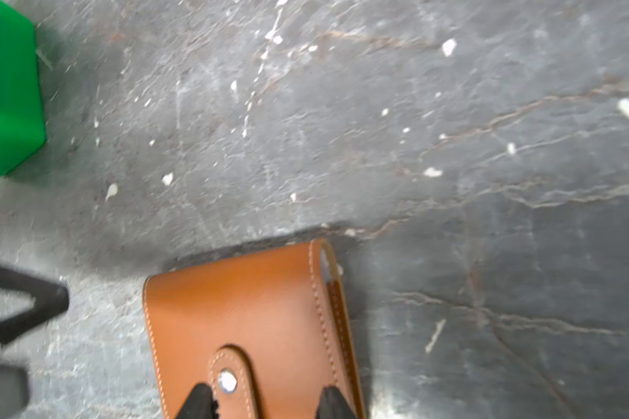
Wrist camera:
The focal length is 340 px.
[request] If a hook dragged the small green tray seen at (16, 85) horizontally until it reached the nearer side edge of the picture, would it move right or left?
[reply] left
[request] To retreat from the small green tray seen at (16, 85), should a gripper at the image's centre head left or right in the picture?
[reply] right
